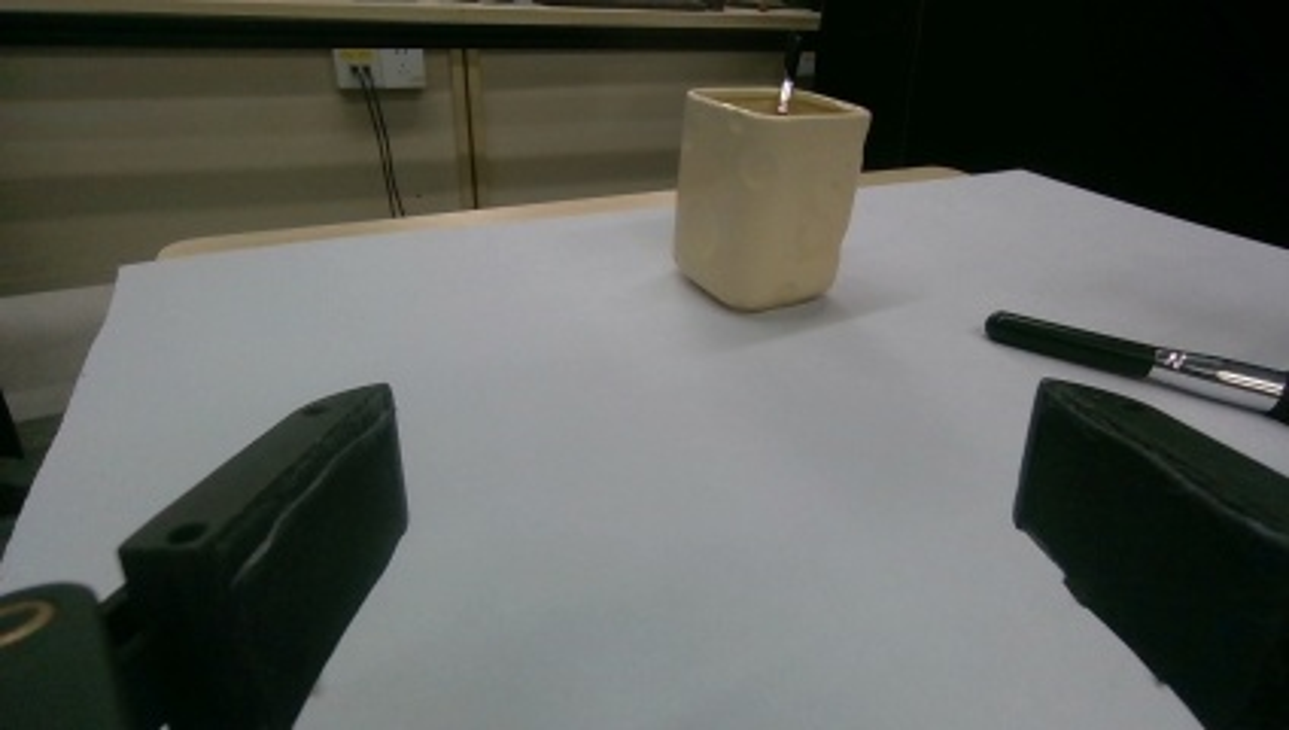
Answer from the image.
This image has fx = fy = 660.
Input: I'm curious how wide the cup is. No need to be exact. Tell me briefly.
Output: Approximately 9cm.
